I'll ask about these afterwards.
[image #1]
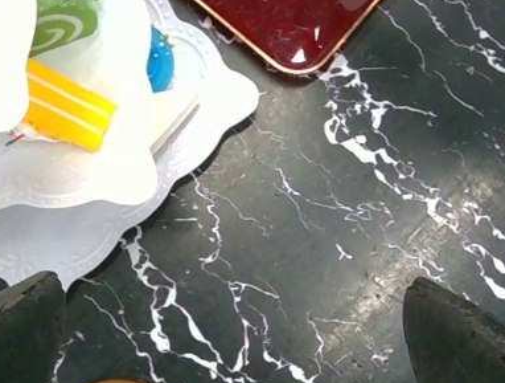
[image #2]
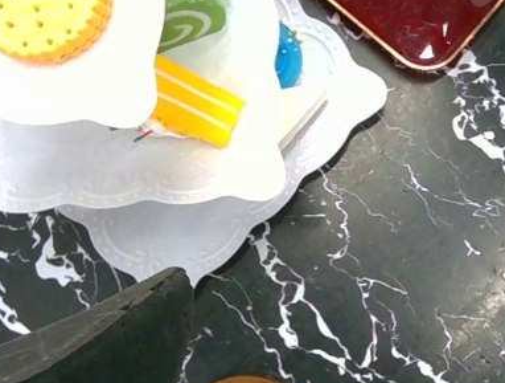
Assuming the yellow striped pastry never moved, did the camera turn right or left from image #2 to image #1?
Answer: right
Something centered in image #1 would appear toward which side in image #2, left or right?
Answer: right
